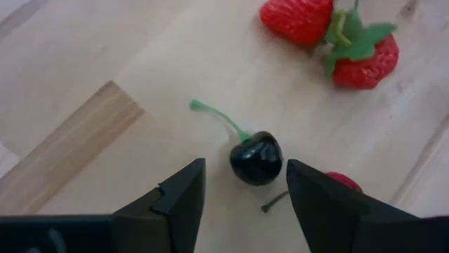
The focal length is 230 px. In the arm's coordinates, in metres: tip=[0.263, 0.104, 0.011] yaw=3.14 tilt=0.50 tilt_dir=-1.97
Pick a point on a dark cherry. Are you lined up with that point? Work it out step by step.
Dark cherry: pixel (257, 158)
Spot straight below the gripper: (247, 168)
Gap right in the picture: about 0.003 m
Gap up in the picture: about 0.005 m
Picture right, in the arm's axes = (cos(yaw), sin(yaw)) = (cos(3.14), sin(3.14)) = (-1.000, 0.002)
Picture up, in the arm's axes = (-sin(yaw), cos(yaw)) = (-0.002, -1.000)
Move = gap right * picture right + gap up * picture up = 0.003 * (-1.000, 0.002) + 0.005 * (-0.002, -1.000) = (-0.003, -0.005) m
Goal = tip + move = (0.263, 0.104) + (-0.003, -0.005) = (0.260, 0.099) m
Distance to move = sqrt((-0.003)^2 + (-0.005)^2) = 0.006 m
Lined up (within 0.02 m)? 0.006 < 0.02, so yes
